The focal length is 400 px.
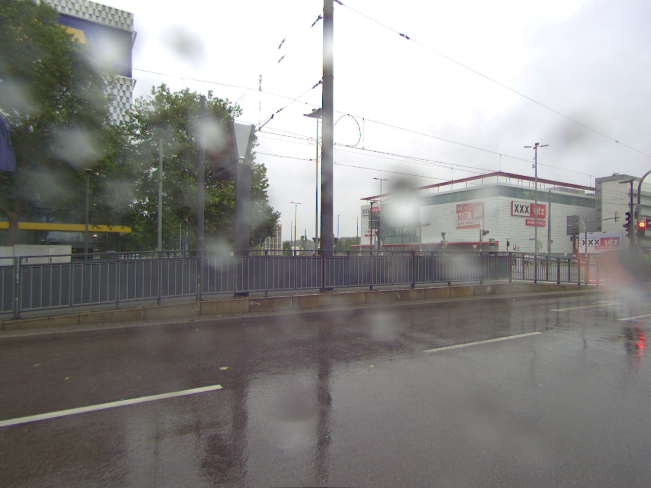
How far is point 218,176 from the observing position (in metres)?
9.48

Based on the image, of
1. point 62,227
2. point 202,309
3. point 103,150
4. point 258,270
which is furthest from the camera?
point 62,227

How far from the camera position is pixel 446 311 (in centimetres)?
1125

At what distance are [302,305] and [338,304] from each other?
88 centimetres

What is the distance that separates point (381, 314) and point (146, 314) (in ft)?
17.4

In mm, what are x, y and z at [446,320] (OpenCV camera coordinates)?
(3426, 2092, 11439)

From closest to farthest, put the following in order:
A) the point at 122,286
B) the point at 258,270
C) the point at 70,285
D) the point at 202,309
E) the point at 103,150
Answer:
1. the point at 70,285
2. the point at 122,286
3. the point at 202,309
4. the point at 258,270
5. the point at 103,150

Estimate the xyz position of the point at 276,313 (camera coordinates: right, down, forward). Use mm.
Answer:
(-1007, 1362, 8143)

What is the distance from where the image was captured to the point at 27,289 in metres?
6.28

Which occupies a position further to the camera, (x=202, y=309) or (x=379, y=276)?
(x=379, y=276)

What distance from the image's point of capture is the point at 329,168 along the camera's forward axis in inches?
387

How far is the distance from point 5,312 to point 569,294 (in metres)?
15.0

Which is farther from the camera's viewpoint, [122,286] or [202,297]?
[202,297]

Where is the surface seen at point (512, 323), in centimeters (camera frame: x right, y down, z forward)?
(604, 247, 1310)

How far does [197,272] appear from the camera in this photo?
25.2 ft

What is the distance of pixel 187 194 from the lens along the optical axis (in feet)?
113

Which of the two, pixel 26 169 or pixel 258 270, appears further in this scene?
pixel 26 169

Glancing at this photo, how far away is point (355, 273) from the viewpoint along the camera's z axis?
978cm

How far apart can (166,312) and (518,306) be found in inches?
425

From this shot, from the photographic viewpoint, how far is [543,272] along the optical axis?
46.8 ft

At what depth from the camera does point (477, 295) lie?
11382 millimetres

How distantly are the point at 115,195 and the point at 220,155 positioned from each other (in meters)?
25.5

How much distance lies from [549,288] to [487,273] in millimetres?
2977
